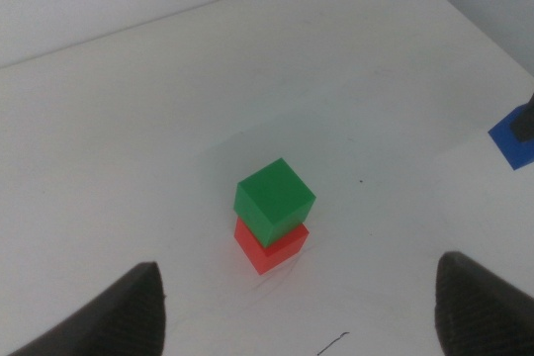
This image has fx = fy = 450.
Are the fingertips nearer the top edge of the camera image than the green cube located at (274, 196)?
No.
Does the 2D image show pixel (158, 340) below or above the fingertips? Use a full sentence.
Pixel (158, 340) appears below the fingertips in the 2D image.
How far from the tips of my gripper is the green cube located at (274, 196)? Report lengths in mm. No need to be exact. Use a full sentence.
Right now, the green cube located at (274, 196) is 262 mm from the gripper tips.
